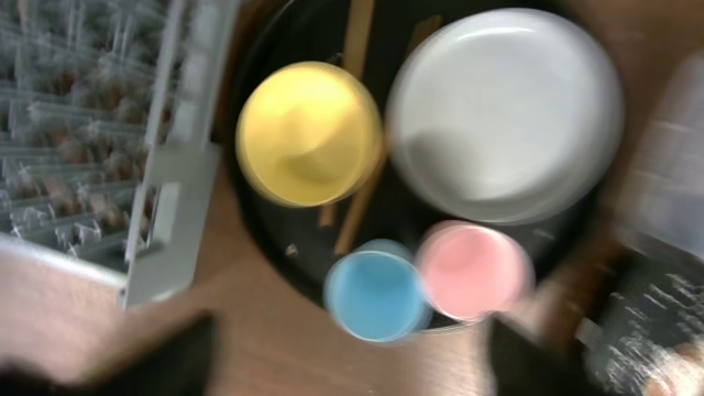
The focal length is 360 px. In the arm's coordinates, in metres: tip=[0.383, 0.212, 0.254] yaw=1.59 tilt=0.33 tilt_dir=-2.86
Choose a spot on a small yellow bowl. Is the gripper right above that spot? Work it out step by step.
Small yellow bowl: pixel (309, 125)
Where the gripper would land: (373, 201)
Offset right in the picture ≈ -0.065 m
Offset up in the picture ≈ 0.075 m
Picture right, in the arm's axes = (cos(yaw), sin(yaw)) = (cos(1.59), sin(1.59)) = (-0.019, 1.000)
Picture up, in the arm's axes = (-sin(yaw), cos(yaw)) = (-1.000, -0.019)
Move = offset right × picture right + offset up × picture up = -0.065 × (-0.019, 1.000) + 0.075 × (-1.000, -0.019) = (-0.074, -0.066) m
Goal = tip + move = (0.383, 0.212) + (-0.074, -0.066) = (0.309, 0.146) m
Distance to move = √((-0.074)² + (-0.066)²) = 0.099 m
Lined up (within 0.02 m)? 0.099 ≥ 0.02, so no
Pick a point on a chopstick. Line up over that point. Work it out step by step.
Chopstick: pixel (426, 26)
Where the gripper would land: (373, 201)
Offset right in the picture ≈ 0.047 m
Offset up in the picture ≈ 0.168 m
Picture right, in the arm's axes = (cos(yaw), sin(yaw)) = (cos(1.59), sin(1.59)) = (-0.019, 1.000)
Picture up, in the arm's axes = (-sin(yaw), cos(yaw)) = (-1.000, -0.019)
Move = offset right × picture right + offset up × picture up = 0.047 × (-0.019, 1.000) + 0.168 × (-1.000, -0.019) = (-0.169, 0.044) m
Goal = tip + move = (0.383, 0.212) + (-0.169, 0.044) = (0.214, 0.256) m
Distance to move = √((-0.169)² + 0.044²) = 0.175 m
Already lined up (within 0.02 m)? 0.175 ≥ 0.02, so no
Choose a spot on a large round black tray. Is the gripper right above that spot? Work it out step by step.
Large round black tray: pixel (301, 36)
Where the gripper would land: (373, 201)
Offset right in the picture ≈ -0.073 m
Offset up in the picture ≈ 0.162 m
Picture right, in the arm's axes = (cos(yaw), sin(yaw)) = (cos(1.59), sin(1.59)) = (-0.019, 1.000)
Picture up, in the arm's axes = (-sin(yaw), cos(yaw)) = (-1.000, -0.019)
Move = offset right × picture right + offset up × picture up = -0.073 × (-0.019, 1.000) + 0.162 × (-1.000, -0.019) = (-0.161, -0.076) m
Goal = tip + move = (0.383, 0.212) + (-0.161, -0.076) = (0.222, 0.136) m
Distance to move = √((-0.161)² + (-0.076)²) = 0.178 m
Lined up (within 0.02 m)? 0.178 ≥ 0.02, so no
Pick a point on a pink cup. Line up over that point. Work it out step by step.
Pink cup: pixel (475, 268)
Where the gripper would land: (373, 201)
Offset right in the picture ≈ 0.088 m
Offset up in the picture ≈ -0.049 m
Picture right, in the arm's axes = (cos(yaw), sin(yaw)) = (cos(1.59), sin(1.59)) = (-0.019, 1.000)
Picture up, in the arm's axes = (-sin(yaw), cos(yaw)) = (-1.000, -0.019)
Move = offset right × picture right + offset up × picture up = 0.088 × (-0.019, 1.000) + (-0.049) × (-1.000, -0.019) = (0.047, 0.089) m
Goal = tip + move = (0.383, 0.212) + (0.047, 0.089) = (0.430, 0.301) m
Distance to move = √(0.047² + 0.089²) = 0.101 m
Already lined up (within 0.02 m)? 0.101 ≥ 0.02, so no
